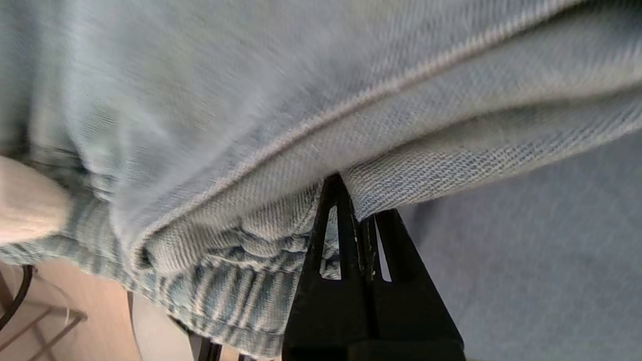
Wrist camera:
(1) Point (512, 322) or point (167, 284), farther from camera?
Solution: Point (512, 322).
(2) Point (253, 274) or point (592, 324), farther from camera?
Solution: Point (592, 324).
(3) I want to know how far point (606, 283) is from the camera.
Solution: 5.6 inches.
